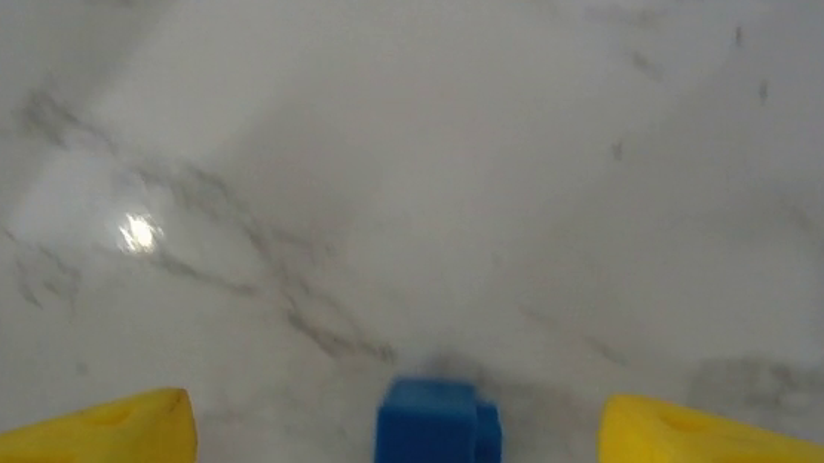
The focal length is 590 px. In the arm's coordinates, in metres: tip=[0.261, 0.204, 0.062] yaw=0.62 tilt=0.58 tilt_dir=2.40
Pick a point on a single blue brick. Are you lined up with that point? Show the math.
Single blue brick: pixel (434, 460)
Where the gripper would land: (412, 397)
Error right in the image ≈ 0.004 m
Error up in the image ≈ -0.012 m
Image right, in the arm's axes = (cos(yaw), sin(yaw)) = (cos(0.62), sin(0.62)) = (0.814, 0.581)
Image up, in the arm's axes = (-sin(yaw), cos(yaw)) = (-0.581, 0.814)
Move = error right × image right + error up × image up = 0.004 × (0.814, 0.581) + (-0.012) × (-0.581, 0.814) = (0.010, -0.007) m
Goal = tip + move = (0.261, 0.204) + (0.010, -0.007) = (0.271, 0.197) m
Length of the move = √(0.010² + (-0.007)²) = 0.012 m
Lined up (within 0.02 m)? 0.012 < 0.02, so yes
